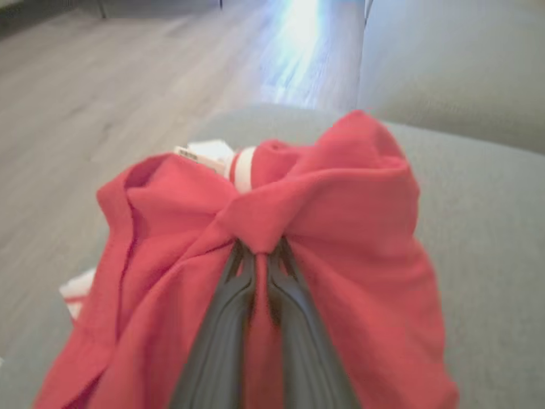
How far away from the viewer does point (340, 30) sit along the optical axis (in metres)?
1.69

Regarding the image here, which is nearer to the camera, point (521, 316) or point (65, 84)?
point (521, 316)

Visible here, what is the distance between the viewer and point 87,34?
4.661 feet

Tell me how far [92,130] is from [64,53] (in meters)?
0.73

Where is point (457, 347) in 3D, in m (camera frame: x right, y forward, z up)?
(0.098, 0.144, -0.076)

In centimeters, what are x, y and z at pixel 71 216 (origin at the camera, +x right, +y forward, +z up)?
(-49.4, 64.9, -2.9)

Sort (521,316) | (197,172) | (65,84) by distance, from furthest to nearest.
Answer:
(65,84) → (521,316) → (197,172)

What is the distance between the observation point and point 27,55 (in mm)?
1236

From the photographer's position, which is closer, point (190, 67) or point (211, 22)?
point (190, 67)

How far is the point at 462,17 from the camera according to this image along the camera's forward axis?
25.26 inches

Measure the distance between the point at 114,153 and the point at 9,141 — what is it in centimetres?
36.4

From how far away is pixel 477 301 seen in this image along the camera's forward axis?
16.2 cm

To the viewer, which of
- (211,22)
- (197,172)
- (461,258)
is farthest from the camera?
(211,22)

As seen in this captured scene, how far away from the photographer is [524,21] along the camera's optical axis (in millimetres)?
674

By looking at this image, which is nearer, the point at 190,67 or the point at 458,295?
the point at 458,295

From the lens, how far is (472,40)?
539mm

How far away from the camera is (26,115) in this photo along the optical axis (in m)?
0.92

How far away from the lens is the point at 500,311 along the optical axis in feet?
0.52

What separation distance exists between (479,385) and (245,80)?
122.4 centimetres

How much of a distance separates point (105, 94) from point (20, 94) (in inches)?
13.28

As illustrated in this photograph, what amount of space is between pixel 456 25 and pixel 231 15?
151.3 cm

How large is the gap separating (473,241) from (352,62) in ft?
4.63

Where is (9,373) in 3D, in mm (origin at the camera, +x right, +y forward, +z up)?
(-150, 140, -96)
